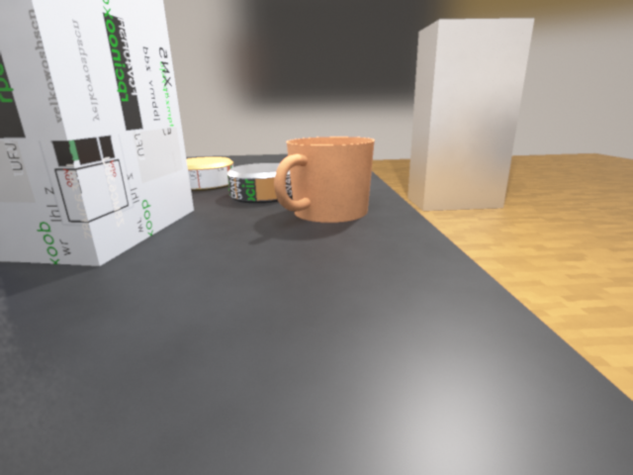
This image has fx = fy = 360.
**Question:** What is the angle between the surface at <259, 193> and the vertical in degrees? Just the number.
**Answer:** 0

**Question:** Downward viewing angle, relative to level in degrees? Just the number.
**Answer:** 20

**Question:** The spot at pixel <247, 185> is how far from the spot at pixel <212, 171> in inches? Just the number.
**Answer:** 3.9

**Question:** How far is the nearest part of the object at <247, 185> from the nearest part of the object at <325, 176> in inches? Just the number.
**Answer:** 1.2

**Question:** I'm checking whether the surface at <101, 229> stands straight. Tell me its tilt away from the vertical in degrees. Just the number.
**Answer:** 0

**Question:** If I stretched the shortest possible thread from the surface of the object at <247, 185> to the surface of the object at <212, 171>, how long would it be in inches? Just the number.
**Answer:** 1.4

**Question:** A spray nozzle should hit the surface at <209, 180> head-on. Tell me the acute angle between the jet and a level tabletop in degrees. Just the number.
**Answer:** 0

